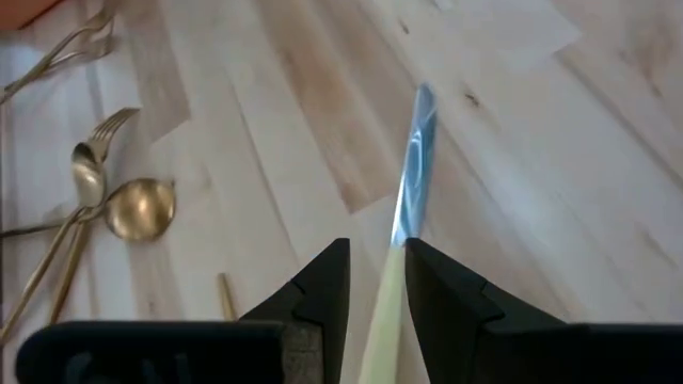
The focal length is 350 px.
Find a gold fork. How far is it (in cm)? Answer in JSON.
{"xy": [102, 17], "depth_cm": 38.1}
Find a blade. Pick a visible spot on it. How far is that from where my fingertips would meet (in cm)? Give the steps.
Where the fingertips would meet: pixel (382, 251), depth ≈ 10.9 cm
Blade: pixel (416, 175), depth ≈ 21.4 cm
Ahead = object depth - fingertip depth = 21.4 - 10.9 = 10.5 cm
Right of the fingertips ≈ 3.1 cm
Down from the fingertips ≈ -2.9 cm
Straight-line distance = √(ahead² + right² + down²) = √(10.5² + 3.1² + (-2.9)²) = 11.3 cm
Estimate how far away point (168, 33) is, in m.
0.34
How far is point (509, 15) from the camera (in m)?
0.22
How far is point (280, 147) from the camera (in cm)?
25.4
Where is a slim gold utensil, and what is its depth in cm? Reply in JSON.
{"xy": [224, 289], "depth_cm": 23.5}
